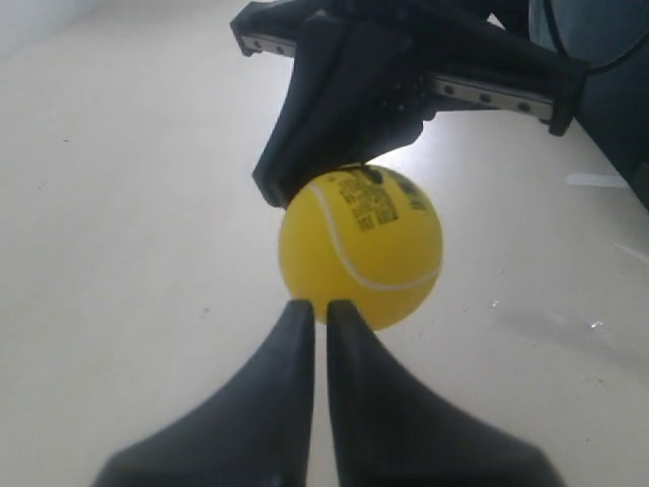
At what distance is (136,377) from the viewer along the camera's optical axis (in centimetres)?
29.6

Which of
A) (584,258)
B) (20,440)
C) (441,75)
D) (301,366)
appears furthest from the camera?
(584,258)

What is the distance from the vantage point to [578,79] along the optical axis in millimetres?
177

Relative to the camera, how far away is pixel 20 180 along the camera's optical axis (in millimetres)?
446

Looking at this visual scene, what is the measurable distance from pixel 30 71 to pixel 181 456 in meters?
0.70

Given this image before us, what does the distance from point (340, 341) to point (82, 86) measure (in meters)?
0.61

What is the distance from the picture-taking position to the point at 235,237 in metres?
0.39

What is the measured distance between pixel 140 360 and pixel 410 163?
0.30 meters

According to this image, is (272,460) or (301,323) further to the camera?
(301,323)

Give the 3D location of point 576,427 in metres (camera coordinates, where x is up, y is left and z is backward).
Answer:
(-0.115, -0.141, -0.280)

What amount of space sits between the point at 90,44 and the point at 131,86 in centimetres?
16.4

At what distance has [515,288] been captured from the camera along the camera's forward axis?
1.190 ft

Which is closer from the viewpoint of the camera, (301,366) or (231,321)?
(301,366)

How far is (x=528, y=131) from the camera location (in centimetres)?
54.3

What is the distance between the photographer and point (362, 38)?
193mm

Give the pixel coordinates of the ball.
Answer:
(359, 249)

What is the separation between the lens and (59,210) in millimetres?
415

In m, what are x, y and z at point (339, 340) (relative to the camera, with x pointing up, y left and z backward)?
(-0.022, -0.003, -0.093)
